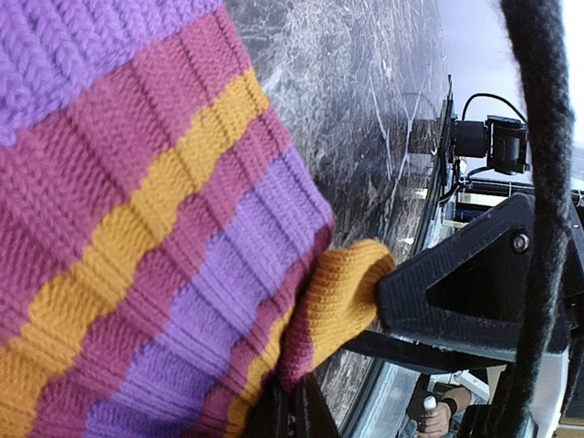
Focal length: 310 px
- lens-to-surface at (257, 394) distance (centimetres): 7
- the surface at (213, 130) distance from lens (centimetres): 6
- nearer to lens (the surface at (509, 255) / the surface at (219, 264)): surface at (219, 264)
- the surface at (352, 141) / the surface at (213, 130) distance (centimetres): 9
- depth to the surface at (220, 388) (centimetres): 6
- the surface at (373, 304) camera distance (centimetres): 9
